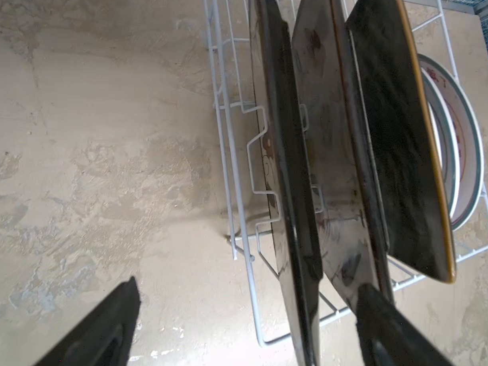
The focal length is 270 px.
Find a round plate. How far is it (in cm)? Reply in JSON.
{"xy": [459, 107], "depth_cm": 23.1}
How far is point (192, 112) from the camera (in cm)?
32.6
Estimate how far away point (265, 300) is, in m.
0.325
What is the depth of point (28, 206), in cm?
25.0
